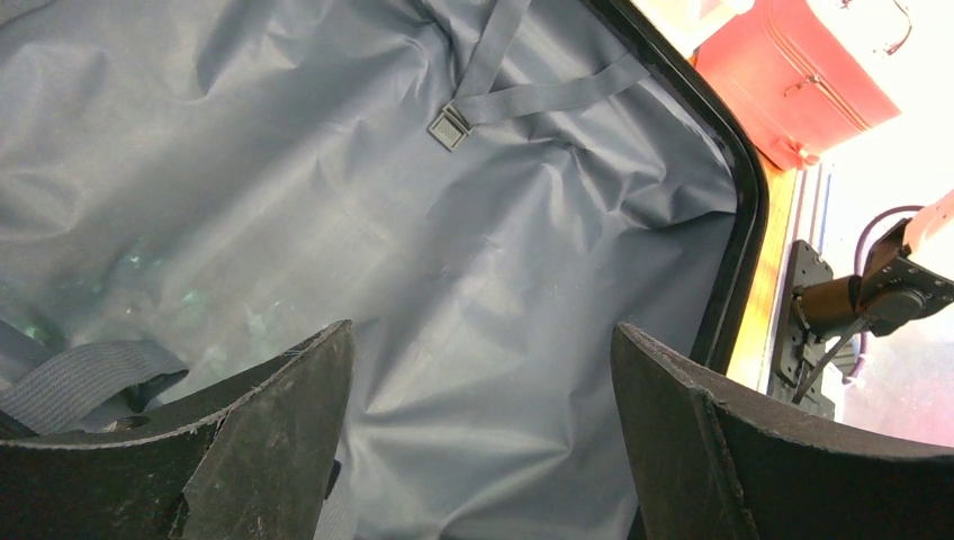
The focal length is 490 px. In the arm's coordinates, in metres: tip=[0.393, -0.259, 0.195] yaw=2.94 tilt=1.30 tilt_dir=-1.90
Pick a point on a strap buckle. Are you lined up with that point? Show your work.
Strap buckle: at (448, 127)
Going straight down, the gripper lands at: (366, 394)
Error right in the image ≈ 0.044 m
Error up in the image ≈ 0.208 m
Image right, in the arm's axes = (cos(yaw), sin(yaw)) = (cos(2.94), sin(2.94)) = (-0.980, 0.200)
Image up, in the arm's axes = (-sin(yaw), cos(yaw)) = (-0.200, -0.980)
Move = error right · image right + error up · image up = 0.044 · (-0.980, 0.200) + 0.208 · (-0.200, -0.980) = (-0.085, -0.195) m
Goal = tip + move = (0.393, -0.259) + (-0.085, -0.195) = (0.308, -0.454) m
Distance to move = √((-0.085)² + (-0.195)²) = 0.213 m
Lined up (within 0.02 m)? 0.213 ≥ 0.02, so no
